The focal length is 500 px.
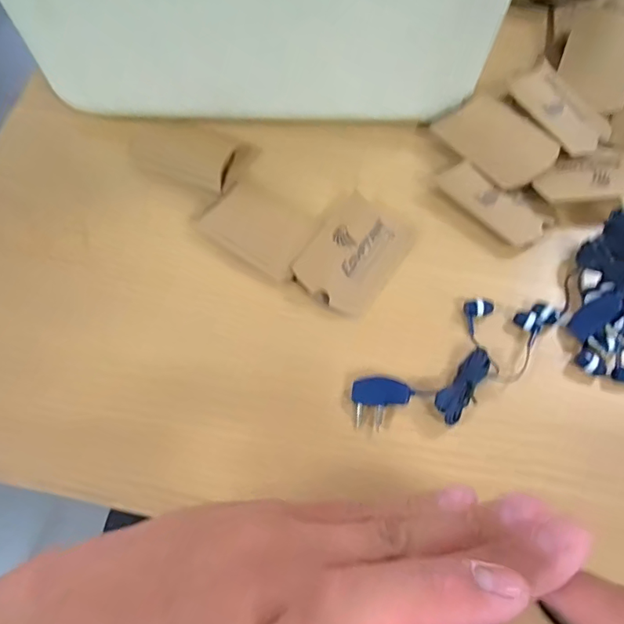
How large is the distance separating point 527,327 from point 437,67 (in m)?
0.20

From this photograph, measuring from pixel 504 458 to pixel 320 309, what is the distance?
0.481ft

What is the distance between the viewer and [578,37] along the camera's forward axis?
431mm

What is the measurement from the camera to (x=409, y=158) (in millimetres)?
389

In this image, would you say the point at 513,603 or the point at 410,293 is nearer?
the point at 513,603

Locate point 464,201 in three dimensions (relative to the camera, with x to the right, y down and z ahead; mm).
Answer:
(113, -81, 372)

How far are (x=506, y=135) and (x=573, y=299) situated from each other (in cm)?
13.8

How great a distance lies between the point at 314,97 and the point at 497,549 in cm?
35.8

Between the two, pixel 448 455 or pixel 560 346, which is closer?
pixel 448 455

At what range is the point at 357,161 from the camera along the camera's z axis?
38.6 centimetres

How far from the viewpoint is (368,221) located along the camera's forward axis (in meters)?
0.36

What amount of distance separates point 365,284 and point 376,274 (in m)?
0.01

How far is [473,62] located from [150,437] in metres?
0.35

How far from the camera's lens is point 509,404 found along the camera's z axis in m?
0.32

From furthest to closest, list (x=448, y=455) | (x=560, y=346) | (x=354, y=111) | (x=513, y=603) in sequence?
(x=354, y=111) → (x=560, y=346) → (x=448, y=455) → (x=513, y=603)

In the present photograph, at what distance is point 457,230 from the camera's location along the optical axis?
0.37 metres

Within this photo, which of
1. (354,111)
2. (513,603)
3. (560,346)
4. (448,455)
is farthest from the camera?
(354,111)

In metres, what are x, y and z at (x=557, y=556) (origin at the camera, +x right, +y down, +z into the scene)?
(0.069, 0.069, 0.142)

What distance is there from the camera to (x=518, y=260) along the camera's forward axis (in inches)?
14.12

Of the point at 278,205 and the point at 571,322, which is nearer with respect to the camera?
the point at 571,322

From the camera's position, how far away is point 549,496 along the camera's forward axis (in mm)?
289

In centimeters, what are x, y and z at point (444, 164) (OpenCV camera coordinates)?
(10.1, -11.3, 38.4)

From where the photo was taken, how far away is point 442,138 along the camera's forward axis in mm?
395
